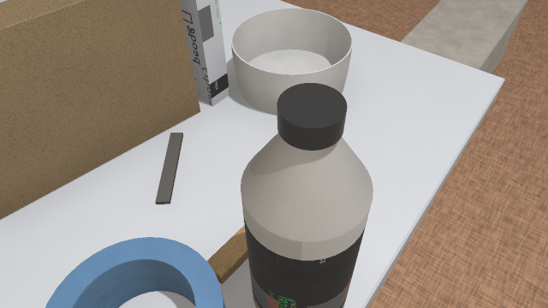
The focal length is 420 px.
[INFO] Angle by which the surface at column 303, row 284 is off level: 90 degrees
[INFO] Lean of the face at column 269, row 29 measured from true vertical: 3 degrees
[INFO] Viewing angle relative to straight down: 43 degrees
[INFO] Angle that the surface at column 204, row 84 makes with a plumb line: 0 degrees
